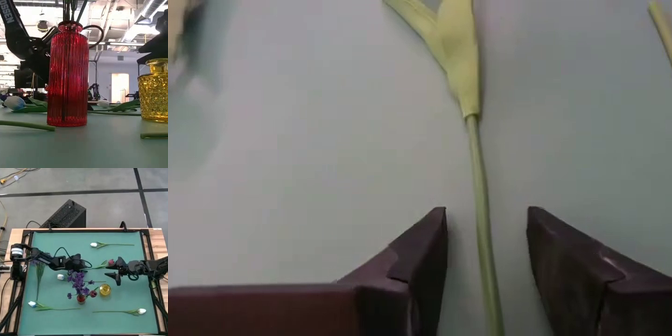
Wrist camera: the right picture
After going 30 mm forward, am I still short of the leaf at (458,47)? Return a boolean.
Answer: True
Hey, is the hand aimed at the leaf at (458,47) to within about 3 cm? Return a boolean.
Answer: False
